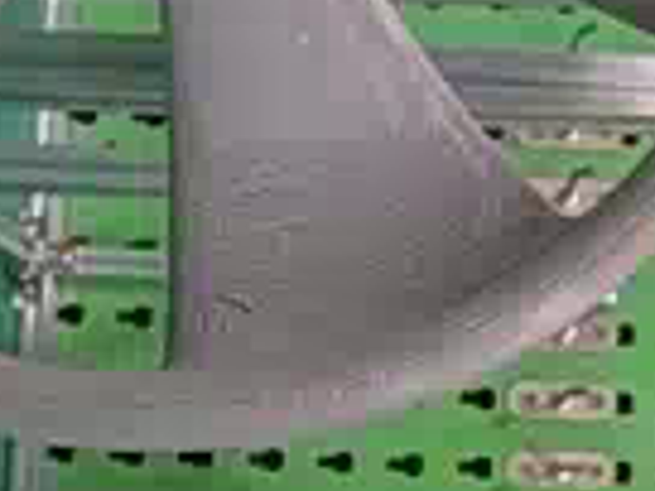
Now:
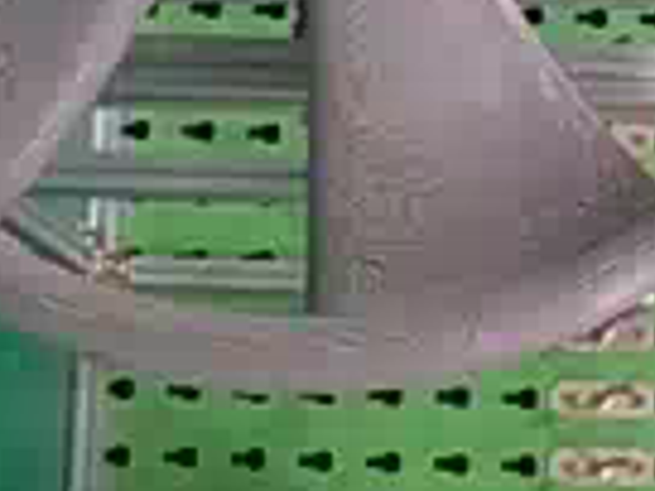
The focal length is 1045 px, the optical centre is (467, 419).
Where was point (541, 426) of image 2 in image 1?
[498, 426]
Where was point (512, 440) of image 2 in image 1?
[469, 441]
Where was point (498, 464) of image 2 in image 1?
[453, 466]
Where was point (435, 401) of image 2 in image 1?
hidden
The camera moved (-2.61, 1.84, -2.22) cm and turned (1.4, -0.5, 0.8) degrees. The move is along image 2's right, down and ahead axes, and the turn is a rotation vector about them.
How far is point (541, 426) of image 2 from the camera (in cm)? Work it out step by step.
Same point in image 1: (498, 426)
Lens distortion: small
With the camera's turn undone = (498, 426) rotated by (-1.4, 0.5, -0.8) degrees = (507, 451)
Shift in x = 507 − 541 = -34 px
Pixels from centre = 507 − 467 = 40 px
Depth = (focal length × move right − pixels from centre × move ahead) / shift = (1045 × (-2.61) − 40 × (-2.22)) / (-34) = (-2727.45 − (-88.8)) / (-34) = -2638.65 / (-34) = 77.6 cm
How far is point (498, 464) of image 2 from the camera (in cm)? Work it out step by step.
Same point in image 1: (453, 466)
Lens distortion: small
With the camera's turn undone = (453, 466) rotated by (-1.4, 0.5, -0.8) degrees = (463, 492)
Shift in x = 463 − 498 = -35 px
Pixels from centre = 463 − 467 = -4 px
Depth = (focal length × move right − pixels from centre × move ahead) / shift = (1045 × (-2.61) − (-4) × (-2.22)) / (-35) = (-2727.45 − 8.88) / (-35) = -2736.33 / (-35) = 78.2 cm
